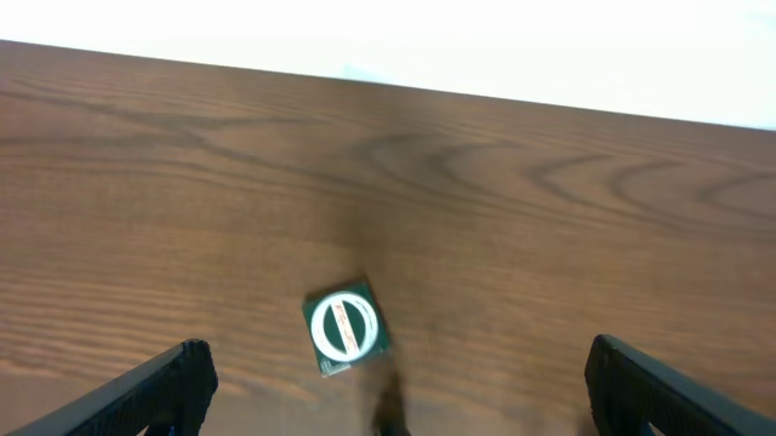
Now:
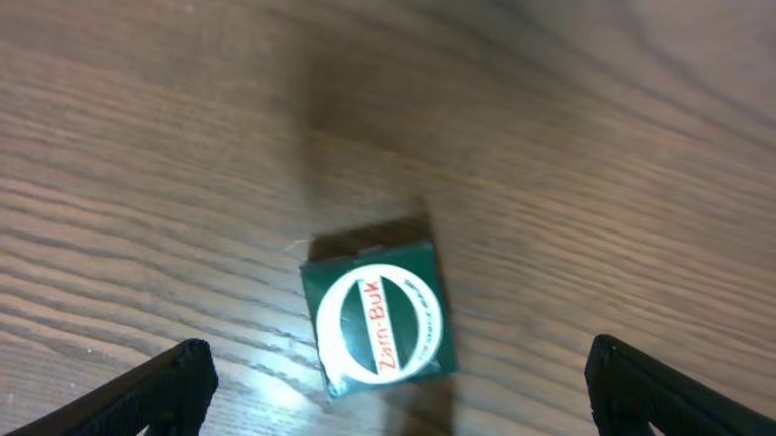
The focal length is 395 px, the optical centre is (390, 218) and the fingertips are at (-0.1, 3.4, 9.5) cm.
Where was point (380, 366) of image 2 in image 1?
[347, 349]
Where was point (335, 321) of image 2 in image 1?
[321, 327]
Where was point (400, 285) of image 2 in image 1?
[353, 303]
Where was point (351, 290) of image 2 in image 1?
[327, 309]
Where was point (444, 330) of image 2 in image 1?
[379, 324]
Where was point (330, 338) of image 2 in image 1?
[319, 337]
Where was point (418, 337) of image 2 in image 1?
[366, 330]
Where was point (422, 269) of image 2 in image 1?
[363, 293]
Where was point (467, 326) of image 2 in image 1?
[397, 332]
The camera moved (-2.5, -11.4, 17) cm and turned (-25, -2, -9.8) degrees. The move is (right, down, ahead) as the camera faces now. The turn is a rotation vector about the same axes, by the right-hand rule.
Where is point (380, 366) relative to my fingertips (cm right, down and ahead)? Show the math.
Same point in image 1: (347, 349)
Lens distortion: small
With the camera's turn undone = (347, 349) rotated by (25, 2, 9.8) degrees = (356, 165)
Shift in y = 165 - 366 = -201 px
Pixels from centre = 165 - 218 = -53 px
Depth = (focal length × move down - pixels from centre × move ahead) / shift = (395 × (-11.4) - (-53) × 17) / (-201) = (-4503 - (-901)) / (-201) = -3602 / (-201) = 17.9 cm
Right of the camera = (x - centre x) × depth / focal length = (380 - 390) × 17.9 / 395 = -0.5 cm
Down from the camera = (y - centre y) × depth / focal length = (366 - 218) × 17.9 / 395 = 6.7 cm
Offset = (right, down, depth) - fingertips = (-0.5, 6.7, 17.9) - (-0.1, 3.4, 9.5) = (-0.4, 3.3, 8.4) cm
Between the fingers? no
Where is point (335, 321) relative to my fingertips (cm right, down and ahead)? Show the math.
Same point in image 1: (321, 327)
Lens distortion: small
With the camera's turn undone = (321, 327) rotated by (25, 2, 9.8) degrees = (334, 140)
Shift in y = 140 - 321 = -181 px
Pixels from centre = 140 - 218 = -78 px
Depth = (focal length × move down - pixels from centre × move ahead) / shift = (395 × (-11.4) - (-78) × 17) / (-181) = (-4503 - (-1326)) / (-181) = -3177 / (-181) = 17.6 cm
Right of the camera = (x - centre x) × depth / focal length = (335 - 390) × 17.6 / 395 = -2.5 cm
Down from the camera = (y - centre y) × depth / focal length = (321 - 218) × 17.6 / 395 = 4.6 cm
Offset = (right, down, depth) - fingertips = (-2.5, 4.6, 17.6) - (-0.1, 3.4, 9.5) = (-2.4, 1.2, 8.1) cm
Between the fingers? no
